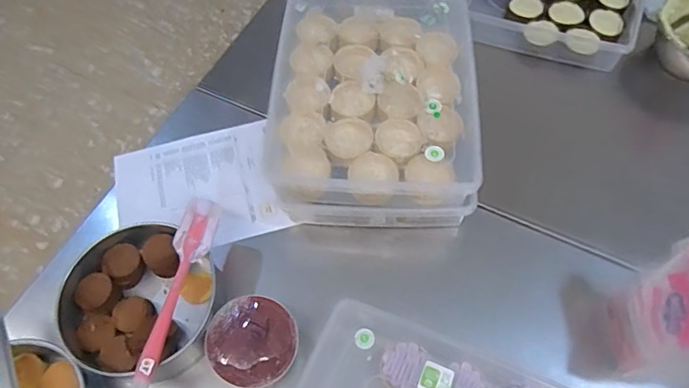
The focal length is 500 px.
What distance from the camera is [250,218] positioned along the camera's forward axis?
29.94 inches

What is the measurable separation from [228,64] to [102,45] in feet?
4.336

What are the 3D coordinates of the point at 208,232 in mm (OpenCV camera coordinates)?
(-184, 52, 671)

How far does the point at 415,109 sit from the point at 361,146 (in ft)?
0.307

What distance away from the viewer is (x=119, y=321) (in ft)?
2.192

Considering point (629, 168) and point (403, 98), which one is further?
point (629, 168)

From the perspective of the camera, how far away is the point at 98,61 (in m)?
1.920

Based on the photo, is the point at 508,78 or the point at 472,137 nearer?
the point at 472,137

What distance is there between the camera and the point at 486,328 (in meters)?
0.705

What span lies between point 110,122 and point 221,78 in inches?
41.89

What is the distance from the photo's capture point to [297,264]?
73.1cm

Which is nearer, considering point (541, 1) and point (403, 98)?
point (403, 98)

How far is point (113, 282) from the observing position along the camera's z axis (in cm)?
67.7

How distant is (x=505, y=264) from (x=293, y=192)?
0.329 m

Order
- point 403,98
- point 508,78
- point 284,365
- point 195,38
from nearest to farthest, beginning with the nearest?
point 284,365
point 403,98
point 508,78
point 195,38

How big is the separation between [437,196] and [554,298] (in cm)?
22.1

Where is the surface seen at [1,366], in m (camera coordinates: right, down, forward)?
(-0.420, 0.211, 0.601)

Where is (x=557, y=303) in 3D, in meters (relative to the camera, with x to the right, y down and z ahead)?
(0.295, 0.152, 0.691)

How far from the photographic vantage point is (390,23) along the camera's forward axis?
82.3cm

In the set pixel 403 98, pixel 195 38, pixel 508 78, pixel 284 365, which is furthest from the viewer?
pixel 195 38

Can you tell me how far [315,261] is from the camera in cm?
73.6

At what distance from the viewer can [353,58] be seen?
0.770 meters

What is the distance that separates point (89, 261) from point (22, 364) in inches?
5.90
